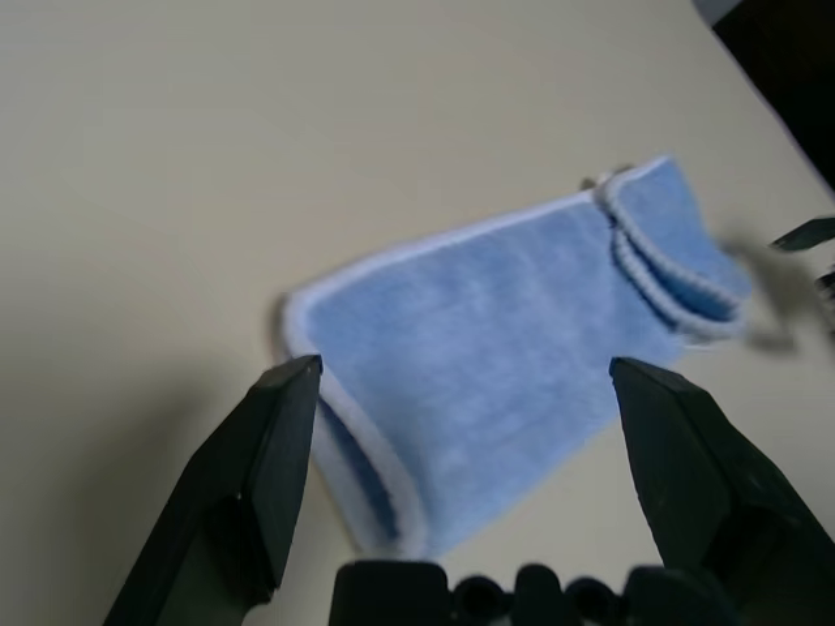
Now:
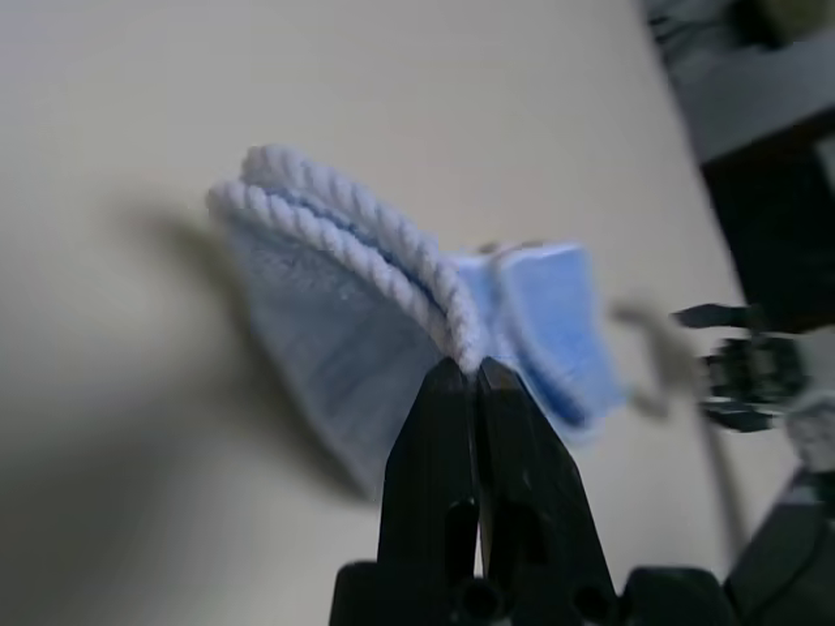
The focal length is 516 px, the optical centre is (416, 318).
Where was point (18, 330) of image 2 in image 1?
out of view
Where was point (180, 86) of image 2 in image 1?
[104, 196]
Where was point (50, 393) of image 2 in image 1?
out of view
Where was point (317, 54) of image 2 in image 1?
[266, 81]
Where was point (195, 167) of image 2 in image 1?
[153, 297]
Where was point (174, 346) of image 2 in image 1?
hidden
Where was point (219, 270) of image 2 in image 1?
hidden
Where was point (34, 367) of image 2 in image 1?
out of view
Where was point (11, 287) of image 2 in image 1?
out of view
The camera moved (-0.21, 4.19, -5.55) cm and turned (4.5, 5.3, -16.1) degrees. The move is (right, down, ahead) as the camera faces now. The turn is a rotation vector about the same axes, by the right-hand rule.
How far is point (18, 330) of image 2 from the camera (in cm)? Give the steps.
Match in image 1: out of view, so can't triangulate
Depth by eye: about 15.3 cm
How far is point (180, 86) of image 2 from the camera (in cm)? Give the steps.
Match in image 1: (104, 196)
Lens distortion: small
Corrected for the turn = (104, 196) rotated by (-4.5, -5.3, 16.1) degrees = (87, 141)
Shift in x = 87 - 180 = -93 px
Pixels from centre = 87 - 416 = -329 px
Depth = (focal length * move right - pixels from centre * move ahead) / shift = (516 * (-0.21) - (-329) * (-5.55)) / (-93) = (-108.36 - 1825.95) / (-93) = -1934.31 / (-93) = 20.8 cm
